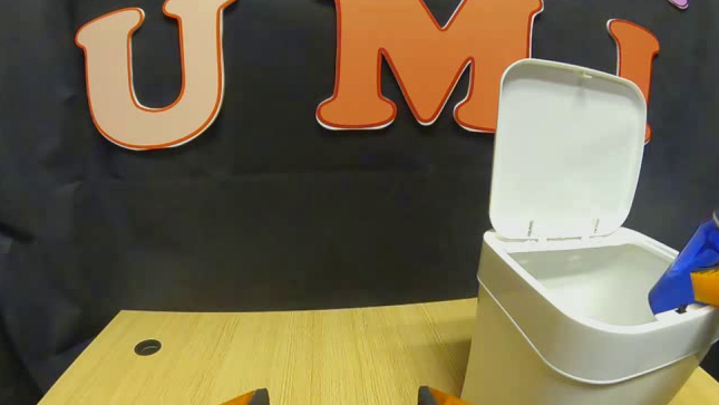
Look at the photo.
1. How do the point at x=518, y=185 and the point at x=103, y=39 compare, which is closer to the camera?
point at x=518, y=185
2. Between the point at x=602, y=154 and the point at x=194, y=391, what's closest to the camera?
point at x=602, y=154
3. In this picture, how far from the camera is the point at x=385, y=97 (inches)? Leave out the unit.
20.9
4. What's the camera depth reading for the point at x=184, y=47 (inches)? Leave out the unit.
18.3
